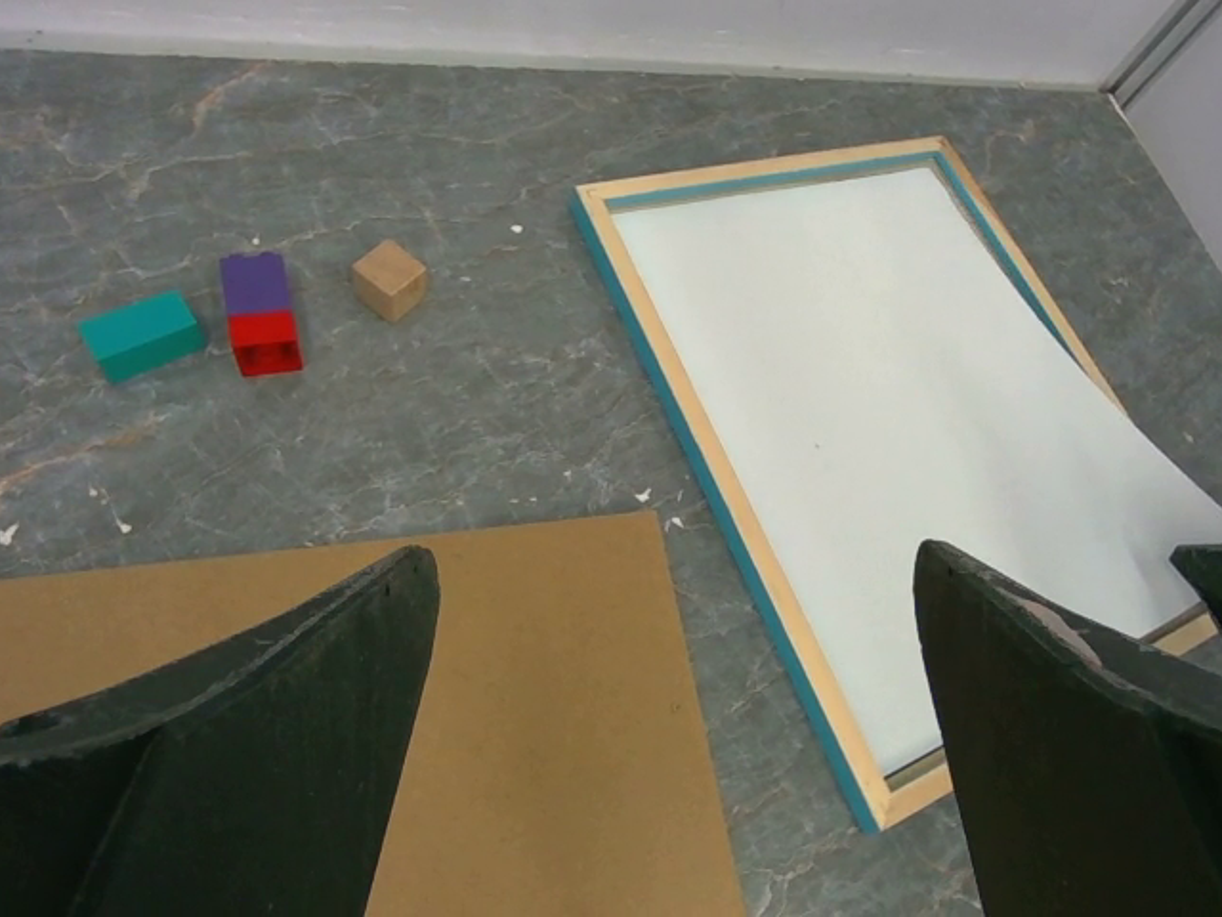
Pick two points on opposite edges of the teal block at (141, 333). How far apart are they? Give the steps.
Actual size ~ 3.4 cm
Edge pixels: (131, 304), (154, 366)
Size in pixels = sqrt((154 - 131)**2 + (366 - 304)**2) = 66 px
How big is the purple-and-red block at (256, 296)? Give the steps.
Actual size ~ 6.6 cm
Edge pixels: (248, 254), (271, 374)
Size in pixels = sqrt((271 - 248)**2 + (374 - 254)**2) = 122 px
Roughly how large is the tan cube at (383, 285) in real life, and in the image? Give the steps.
Actual size ~ 3.9 cm
Edge pixels: (365, 304), (412, 256)
Size in pixels = sqrt((412 - 365)**2 + (304 - 256)**2) = 67 px
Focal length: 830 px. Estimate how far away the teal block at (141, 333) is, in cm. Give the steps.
Depth = focal length * actual size / size in pixels = 830 * 3.4 / 66 = 42.8 cm
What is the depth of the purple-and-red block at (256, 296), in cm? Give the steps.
Depth = focal length * actual size / size in pixels = 830 * 6.6 / 122 = 44.9 cm
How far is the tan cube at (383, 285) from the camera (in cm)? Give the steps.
Depth = focal length * actual size / size in pixels = 830 * 3.9 / 67 = 48.3 cm
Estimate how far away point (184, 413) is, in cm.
43.5
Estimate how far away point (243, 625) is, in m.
0.397
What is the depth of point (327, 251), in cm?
50.1
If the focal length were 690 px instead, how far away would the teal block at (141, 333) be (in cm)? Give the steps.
Depth = focal length * actual size / size in pixels = 690 * 3.4 / 66 = 35.5 cm
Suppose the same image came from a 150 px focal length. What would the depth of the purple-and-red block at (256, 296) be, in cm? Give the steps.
Depth = focal length * actual size / size in pixels = 150 * 6.6 / 122 = 8.1 cm
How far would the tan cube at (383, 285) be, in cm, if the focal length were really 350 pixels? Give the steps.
Depth = focal length * actual size / size in pixels = 350 * 3.9 / 67 = 20.4 cm
